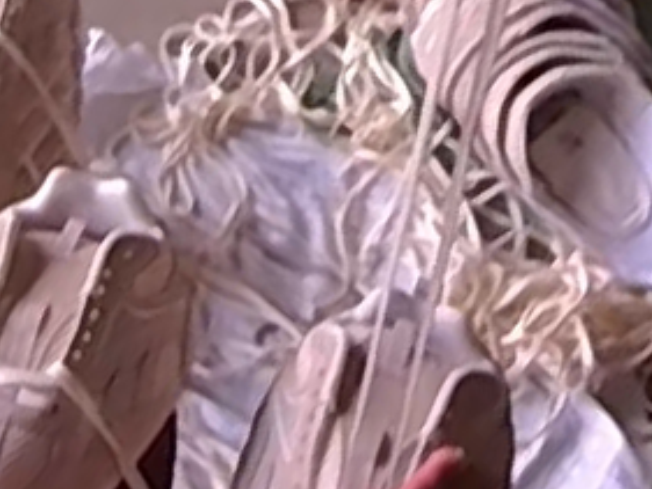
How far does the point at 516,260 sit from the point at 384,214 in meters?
0.14

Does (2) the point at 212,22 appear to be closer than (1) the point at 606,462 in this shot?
No

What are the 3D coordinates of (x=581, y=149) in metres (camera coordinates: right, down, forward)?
(0.264, -0.100, 1.435)

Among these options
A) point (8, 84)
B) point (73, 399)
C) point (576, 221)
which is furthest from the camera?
point (576, 221)

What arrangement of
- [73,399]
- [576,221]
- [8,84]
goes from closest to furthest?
[73,399] → [8,84] → [576,221]

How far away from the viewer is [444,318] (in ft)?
2.60

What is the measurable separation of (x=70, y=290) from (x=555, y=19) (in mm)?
856

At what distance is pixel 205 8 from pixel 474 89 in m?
0.35

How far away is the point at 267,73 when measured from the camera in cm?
151.8

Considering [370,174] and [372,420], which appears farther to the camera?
[370,174]

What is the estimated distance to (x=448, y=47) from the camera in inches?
56.79

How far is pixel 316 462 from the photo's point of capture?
2.345 ft

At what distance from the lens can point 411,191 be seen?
1.43 metres

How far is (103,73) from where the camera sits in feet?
4.73

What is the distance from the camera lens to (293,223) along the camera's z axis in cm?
139.9

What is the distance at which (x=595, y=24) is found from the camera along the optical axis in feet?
4.79

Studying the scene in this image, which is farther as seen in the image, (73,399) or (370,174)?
(370,174)

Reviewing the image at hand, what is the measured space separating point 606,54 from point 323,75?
0.31 m

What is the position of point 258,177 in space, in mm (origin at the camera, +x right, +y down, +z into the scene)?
(-71, -71, 1428)

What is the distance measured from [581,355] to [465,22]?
1.235 feet

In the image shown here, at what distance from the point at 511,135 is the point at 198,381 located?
41.7cm

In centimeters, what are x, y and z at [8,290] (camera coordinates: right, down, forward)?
(-17.7, 2.6, 74.0)

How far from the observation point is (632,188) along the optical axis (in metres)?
1.43
